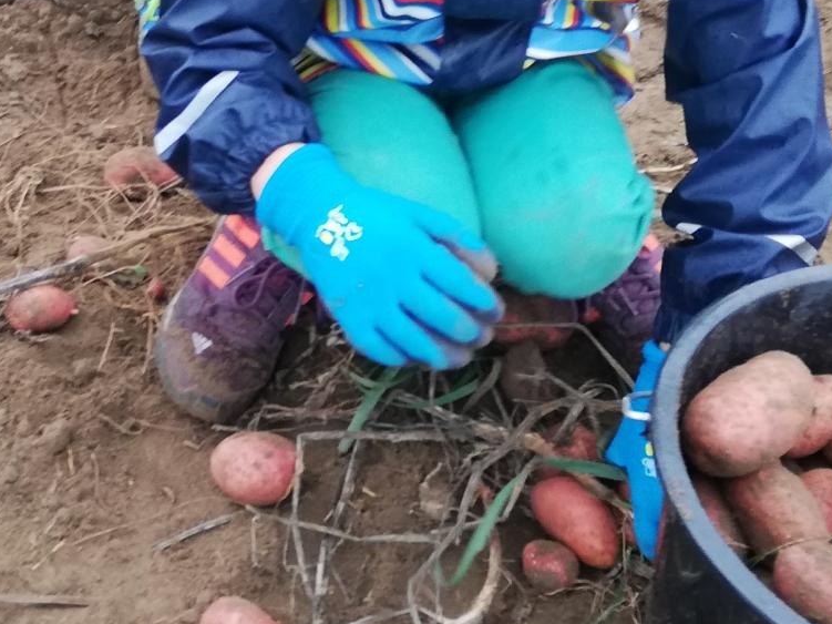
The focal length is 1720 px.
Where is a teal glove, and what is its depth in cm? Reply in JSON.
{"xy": [379, 263], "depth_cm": 83.6}
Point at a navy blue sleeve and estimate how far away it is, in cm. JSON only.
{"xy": [742, 96], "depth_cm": 92.0}
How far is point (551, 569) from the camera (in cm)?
92.5
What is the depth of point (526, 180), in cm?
96.1
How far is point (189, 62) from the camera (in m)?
0.90
